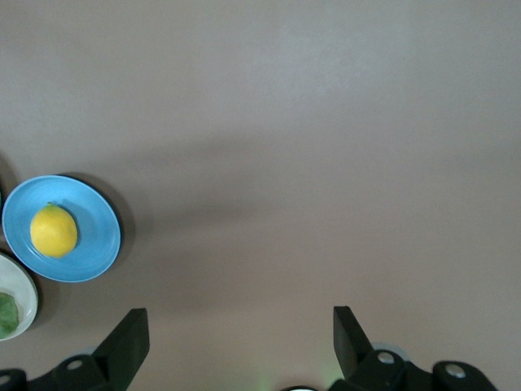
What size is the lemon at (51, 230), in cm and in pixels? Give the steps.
True size ≈ 7.8 cm
Opposite edges: (35, 214), (71, 250)
Apparent size = sqrt((71 - 35)^2 + (250 - 214)^2) = 51 px
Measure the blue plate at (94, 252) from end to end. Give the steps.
True size ≈ 19.7 cm
Opposite edges: (18, 185), (104, 271)
Apparent size = sqrt((104 - 18)^2 + (271 - 185)^2) = 122 px
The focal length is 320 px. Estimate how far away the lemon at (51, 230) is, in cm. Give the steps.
Distance from the camera = focal length * true size / apparent size = 320 * 7.8 / 51 = 48.9 cm
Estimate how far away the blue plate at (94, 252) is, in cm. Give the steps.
Distance from the camera = focal length * true size / apparent size = 320 * 19.7 / 122 = 51.7 cm
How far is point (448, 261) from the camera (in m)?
0.583
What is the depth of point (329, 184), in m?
0.540
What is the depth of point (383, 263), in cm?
58.3
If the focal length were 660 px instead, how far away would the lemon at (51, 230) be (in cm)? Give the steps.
Distance from the camera = focal length * true size / apparent size = 660 * 7.8 / 51 = 100.9 cm
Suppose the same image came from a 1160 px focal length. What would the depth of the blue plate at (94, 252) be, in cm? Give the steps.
Distance from the camera = focal length * true size / apparent size = 1160 * 19.7 / 122 = 187.3 cm
